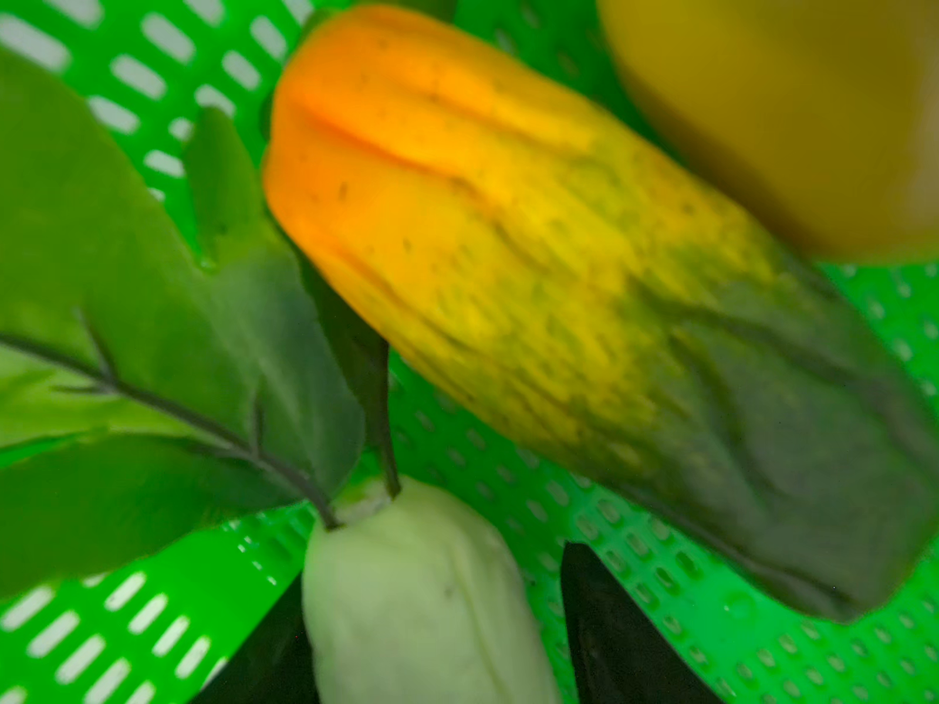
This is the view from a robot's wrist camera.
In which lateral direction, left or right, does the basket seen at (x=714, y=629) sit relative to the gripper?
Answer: right
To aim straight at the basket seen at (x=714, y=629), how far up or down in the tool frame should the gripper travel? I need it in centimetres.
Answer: down: 3.0
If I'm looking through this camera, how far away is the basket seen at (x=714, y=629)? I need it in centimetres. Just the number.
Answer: 11.0
